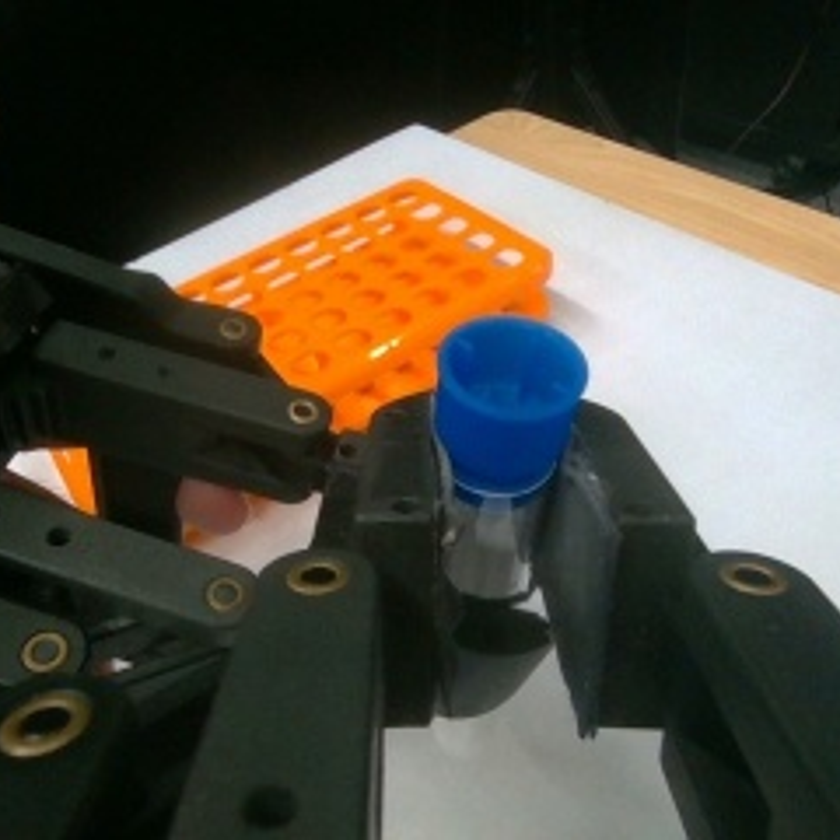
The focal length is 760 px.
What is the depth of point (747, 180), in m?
1.533
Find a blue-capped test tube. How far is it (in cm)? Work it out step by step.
Position in the image: (512, 365)
Opposite edges: (440, 441), (555, 472)
Span in the image = sqrt((555 - 440)^2 + (472 - 441)^2) = 119 px
True span ≈ 1.2 cm
Depth = focal length * true span / span in the image = 760 * 1.2 / 119 = 7.7 cm
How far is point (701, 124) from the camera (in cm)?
148.4
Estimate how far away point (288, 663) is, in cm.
5.3
